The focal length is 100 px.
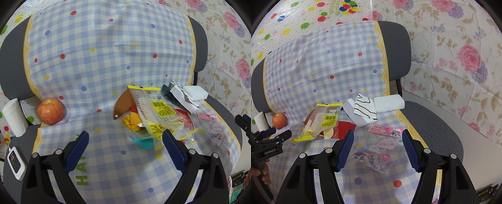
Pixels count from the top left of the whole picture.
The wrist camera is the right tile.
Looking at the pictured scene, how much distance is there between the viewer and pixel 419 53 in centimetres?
39.1

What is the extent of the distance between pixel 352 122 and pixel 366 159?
0.15 meters

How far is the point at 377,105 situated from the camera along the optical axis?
334 millimetres

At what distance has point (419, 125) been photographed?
255mm

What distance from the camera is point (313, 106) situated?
0.33 m

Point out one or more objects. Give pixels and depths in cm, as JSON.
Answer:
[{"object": "pink header", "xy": [389, 132], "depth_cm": 24.8}, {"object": "red wrapper", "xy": [345, 128], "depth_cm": 25.7}, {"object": "white block", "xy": [389, 103], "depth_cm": 33.2}]

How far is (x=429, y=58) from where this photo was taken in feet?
1.19

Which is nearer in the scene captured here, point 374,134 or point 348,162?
point 348,162

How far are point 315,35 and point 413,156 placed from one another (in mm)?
445

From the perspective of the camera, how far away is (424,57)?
14.83 inches

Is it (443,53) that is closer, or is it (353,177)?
(353,177)

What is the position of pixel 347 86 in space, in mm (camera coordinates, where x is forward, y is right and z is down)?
(344, -112, -78)

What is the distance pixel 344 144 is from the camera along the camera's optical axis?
3.28 inches

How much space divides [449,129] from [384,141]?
0.632ft

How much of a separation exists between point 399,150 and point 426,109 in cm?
19.3

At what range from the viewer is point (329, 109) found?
322 millimetres

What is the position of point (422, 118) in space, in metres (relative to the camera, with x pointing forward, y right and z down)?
(0.276, 0.140, 0.035)

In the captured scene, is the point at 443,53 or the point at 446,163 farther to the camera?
the point at 443,53
